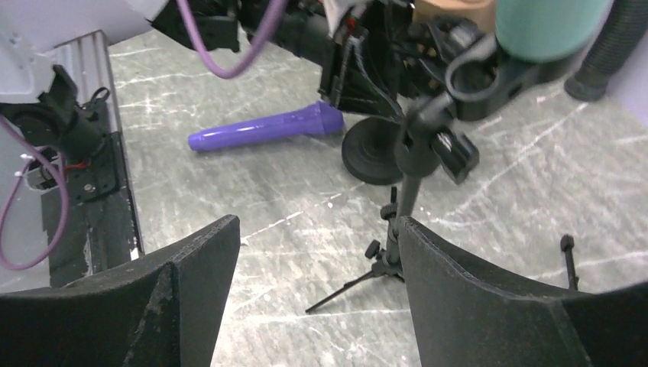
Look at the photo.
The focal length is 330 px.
Question: Give me the range from the camera to point (328, 209). [mm] Just the number.
Answer: 451

Question: Tell me the distance from the viewpoint to point (168, 58). [mm] Just the number.
Answer: 623

Question: Of point (199, 163) and point (568, 197), which is a longer way from the camera?
Answer: point (199, 163)

Question: Which is farther out, point (579, 144) or point (431, 60)?
Answer: point (579, 144)

Question: depth from camera for point (141, 225)
[mm] Just the number.
Answer: 467

Question: Estimate the distance that separates point (568, 197) and point (199, 163). [mm] Just the number.
Answer: 518

